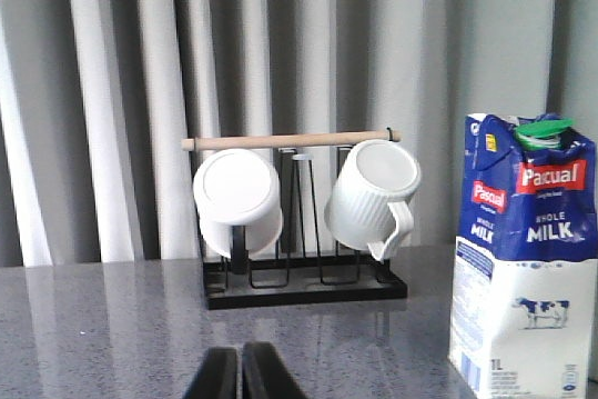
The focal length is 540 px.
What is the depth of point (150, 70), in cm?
71.1
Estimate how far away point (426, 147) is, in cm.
79.7
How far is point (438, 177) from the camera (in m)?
0.824
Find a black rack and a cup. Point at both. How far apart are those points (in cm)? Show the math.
Black rack: at (297, 275), depth ≈ 68.6 cm
Cup: at (235, 182), depth ≈ 53.9 cm
Gap across the image ≈ 12.5 cm
Depth gap = 68.6 - 53.9 = 14.7 cm
Distance = sqrt(gap across the image^2 + depth gap^2) = sqrt(12.5^2 + 14.7^2) = 19.3 cm
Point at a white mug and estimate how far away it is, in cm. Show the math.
Pixel: (368, 217)
Edge pixels: (354, 248), (400, 147)
Apparent span = sqrt((400 - 354)^2 + (248 - 147)^2) = 111 px
Actual span ≈ 11.8 cm
Distance = focal length * actual span / apparent span = 540 * 11.8 / 111 = 57.4 cm
